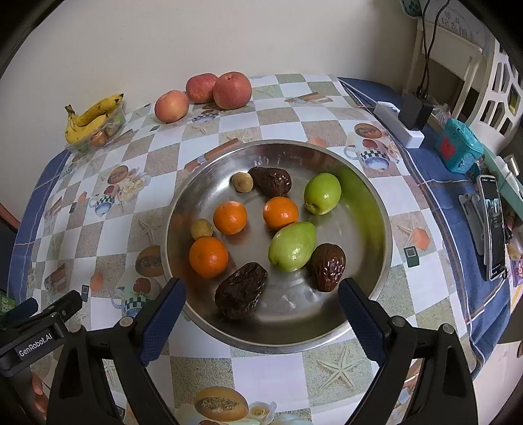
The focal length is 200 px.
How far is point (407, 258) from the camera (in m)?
0.180
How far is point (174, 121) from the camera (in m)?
0.339
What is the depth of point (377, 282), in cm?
14.5
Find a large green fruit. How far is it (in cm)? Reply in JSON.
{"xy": [291, 247], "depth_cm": 16.8}
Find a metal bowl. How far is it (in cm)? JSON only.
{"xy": [293, 317], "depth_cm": 16.7}
